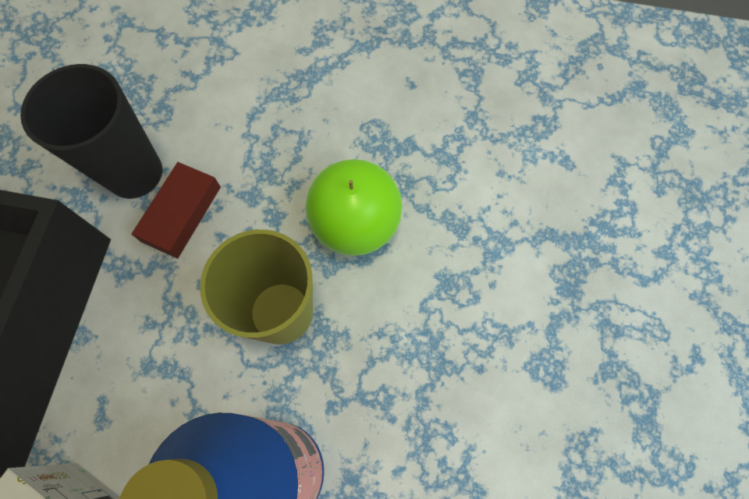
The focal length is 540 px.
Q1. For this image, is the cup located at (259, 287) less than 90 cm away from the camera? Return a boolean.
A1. True

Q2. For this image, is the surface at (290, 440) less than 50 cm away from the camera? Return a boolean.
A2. True

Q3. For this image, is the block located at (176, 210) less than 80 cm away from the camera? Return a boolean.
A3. True

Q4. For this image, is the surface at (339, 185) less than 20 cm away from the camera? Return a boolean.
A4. False

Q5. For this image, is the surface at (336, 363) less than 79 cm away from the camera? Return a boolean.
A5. True

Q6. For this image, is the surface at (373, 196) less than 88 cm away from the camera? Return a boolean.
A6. True

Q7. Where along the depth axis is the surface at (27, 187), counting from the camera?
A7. Around 45.0 cm

